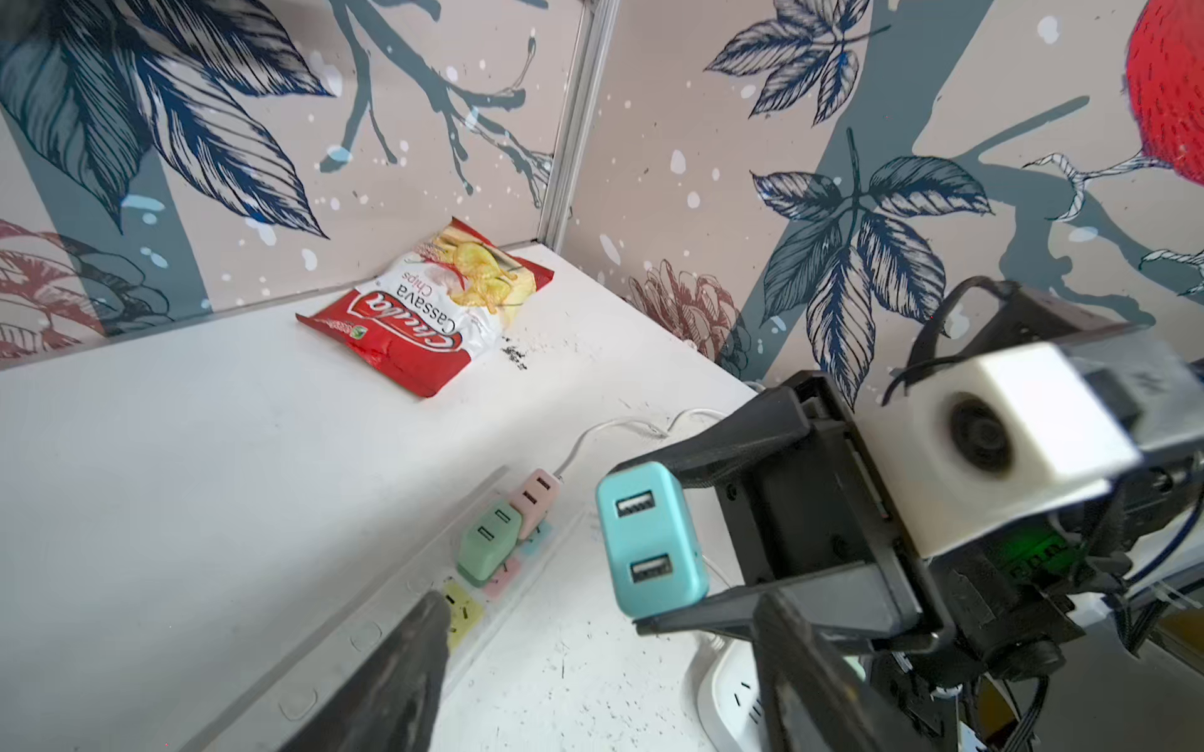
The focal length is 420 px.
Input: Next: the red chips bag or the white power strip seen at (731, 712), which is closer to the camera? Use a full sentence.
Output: From the camera's viewpoint, the closer of the red chips bag and the white power strip seen at (731, 712) is the white power strip.
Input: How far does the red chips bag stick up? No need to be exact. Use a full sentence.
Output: The red chips bag stands 75 mm high.
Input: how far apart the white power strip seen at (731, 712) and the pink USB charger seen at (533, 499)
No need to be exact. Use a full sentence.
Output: The Euclidean distance from the white power strip seen at (731, 712) to the pink USB charger seen at (533, 499) measures 203 mm.
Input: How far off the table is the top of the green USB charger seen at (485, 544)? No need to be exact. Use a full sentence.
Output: Measured up from the table, the highest point of the green USB charger seen at (485, 544) is at 75 mm.
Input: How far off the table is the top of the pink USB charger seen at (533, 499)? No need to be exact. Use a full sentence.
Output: The top of the pink USB charger seen at (533, 499) is 76 mm above the table.
